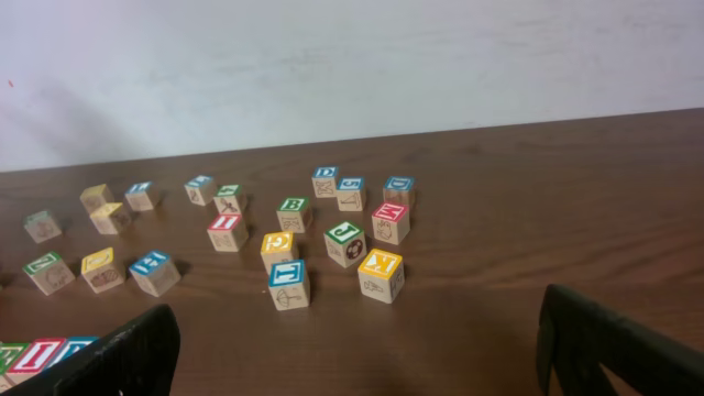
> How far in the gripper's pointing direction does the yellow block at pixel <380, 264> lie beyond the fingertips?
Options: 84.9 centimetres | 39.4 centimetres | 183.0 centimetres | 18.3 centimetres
18.3 centimetres
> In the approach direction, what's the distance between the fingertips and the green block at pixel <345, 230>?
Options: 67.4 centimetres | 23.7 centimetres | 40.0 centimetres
23.7 centimetres
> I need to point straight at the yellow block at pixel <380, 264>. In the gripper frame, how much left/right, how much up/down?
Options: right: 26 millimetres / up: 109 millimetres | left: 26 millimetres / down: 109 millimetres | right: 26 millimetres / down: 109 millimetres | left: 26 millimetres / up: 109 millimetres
right: 26 millimetres / down: 109 millimetres
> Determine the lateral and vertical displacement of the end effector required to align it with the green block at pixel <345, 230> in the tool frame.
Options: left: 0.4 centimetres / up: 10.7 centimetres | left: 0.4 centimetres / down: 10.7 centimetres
left: 0.4 centimetres / down: 10.7 centimetres
